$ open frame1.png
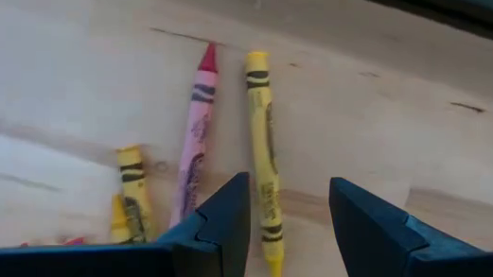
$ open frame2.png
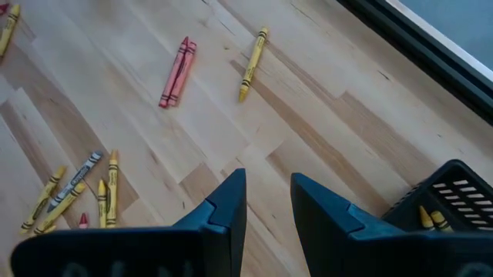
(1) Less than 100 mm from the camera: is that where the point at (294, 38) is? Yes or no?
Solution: No.
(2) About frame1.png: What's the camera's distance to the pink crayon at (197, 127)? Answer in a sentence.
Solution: Along the camera's viewing axis, the pink crayon at (197, 127) is 124 mm out.
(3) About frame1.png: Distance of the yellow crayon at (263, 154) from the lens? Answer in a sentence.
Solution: The yellow crayon at (263, 154) has a depth from the camera of 125 mm.
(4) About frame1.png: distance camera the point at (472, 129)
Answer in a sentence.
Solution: The camera depth at the point at (472, 129) is 127 mm.
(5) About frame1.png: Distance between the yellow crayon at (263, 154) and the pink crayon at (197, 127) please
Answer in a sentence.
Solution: The distance from the yellow crayon at (263, 154) to the pink crayon at (197, 127) is 29 mm.
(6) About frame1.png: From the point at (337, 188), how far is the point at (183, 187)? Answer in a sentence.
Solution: The distance separating the point at (337, 188) and the point at (183, 187) is roughly 62 mm.
